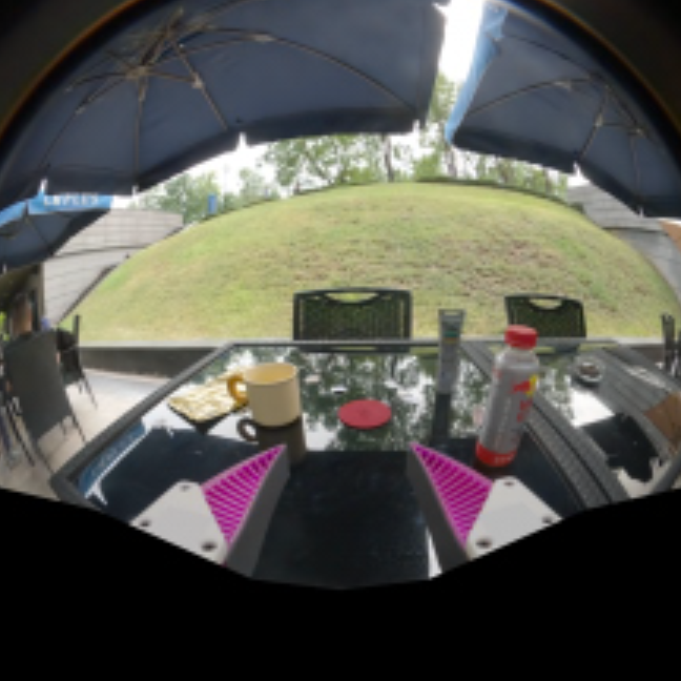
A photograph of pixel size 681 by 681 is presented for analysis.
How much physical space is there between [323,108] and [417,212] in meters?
2.985

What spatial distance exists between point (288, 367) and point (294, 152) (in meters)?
5.033

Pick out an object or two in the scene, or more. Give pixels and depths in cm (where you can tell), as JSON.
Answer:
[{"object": "tall clear glass", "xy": [449, 351]}, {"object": "grass slope", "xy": [367, 256], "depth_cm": 356.9}, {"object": "cream mug", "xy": [269, 392], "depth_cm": 40.3}, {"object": "glass table", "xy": [146, 455]}]

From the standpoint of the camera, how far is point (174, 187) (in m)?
4.480

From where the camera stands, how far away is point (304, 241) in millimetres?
3962

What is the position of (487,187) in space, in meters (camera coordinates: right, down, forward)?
(2.771, -2.892, 4.064)

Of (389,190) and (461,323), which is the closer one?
(461,323)

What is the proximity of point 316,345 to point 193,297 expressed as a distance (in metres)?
3.593

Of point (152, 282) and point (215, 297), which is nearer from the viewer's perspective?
point (215, 297)

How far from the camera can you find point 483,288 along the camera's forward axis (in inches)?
119.27

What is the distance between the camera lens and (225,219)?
471.0 centimetres

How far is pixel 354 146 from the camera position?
3.935 m

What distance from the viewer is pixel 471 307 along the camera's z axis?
114.40 inches

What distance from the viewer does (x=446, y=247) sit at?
3.488 metres

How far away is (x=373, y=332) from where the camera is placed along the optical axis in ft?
3.495

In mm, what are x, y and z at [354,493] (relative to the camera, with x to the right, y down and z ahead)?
(16, 177, 284)

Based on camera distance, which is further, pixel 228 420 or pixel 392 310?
pixel 392 310

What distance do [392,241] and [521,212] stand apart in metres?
2.656
